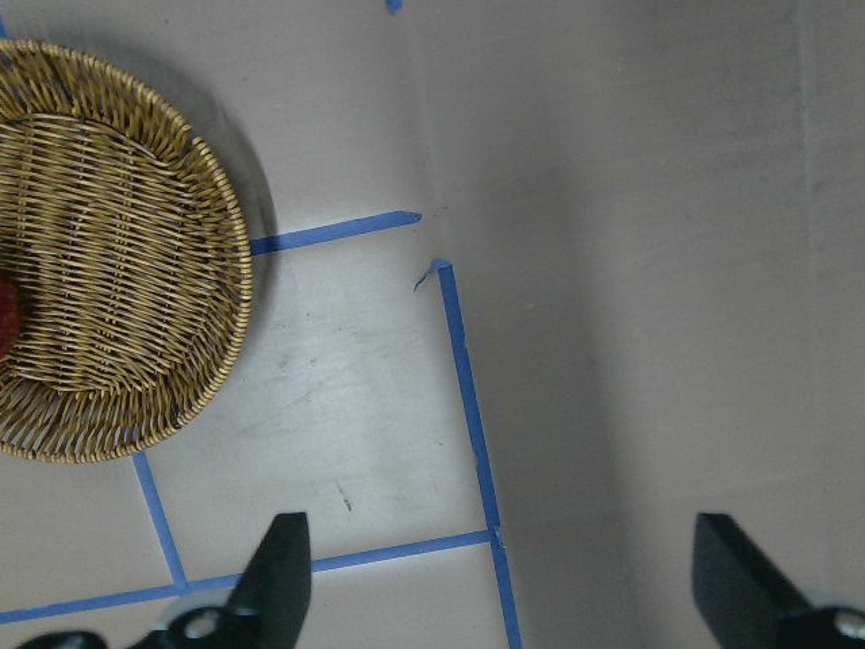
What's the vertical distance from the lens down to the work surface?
402 millimeters

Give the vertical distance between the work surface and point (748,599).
311 millimeters

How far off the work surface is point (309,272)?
0 millimeters

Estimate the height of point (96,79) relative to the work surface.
20 millimeters

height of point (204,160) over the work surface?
35 millimeters

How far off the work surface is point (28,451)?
33 millimeters

